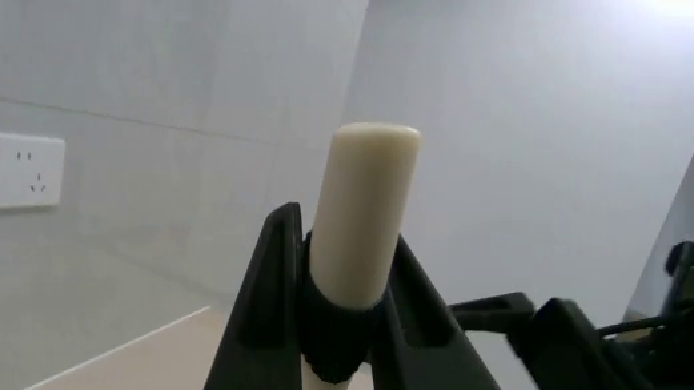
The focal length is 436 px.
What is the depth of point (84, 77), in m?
0.559
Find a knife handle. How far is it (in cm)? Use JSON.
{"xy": [362, 200], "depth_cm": 6.8}
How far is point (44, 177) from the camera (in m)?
0.552
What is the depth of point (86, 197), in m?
0.623
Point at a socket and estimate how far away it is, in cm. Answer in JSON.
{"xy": [28, 170], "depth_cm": 52.8}
